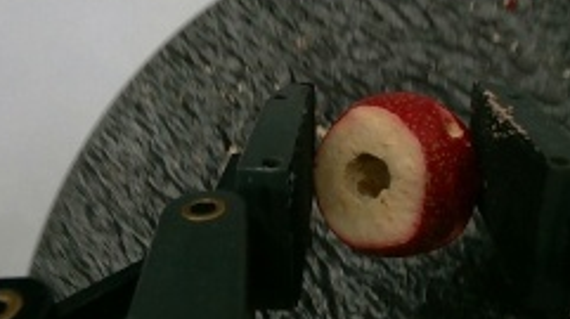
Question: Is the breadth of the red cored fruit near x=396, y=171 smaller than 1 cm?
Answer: no

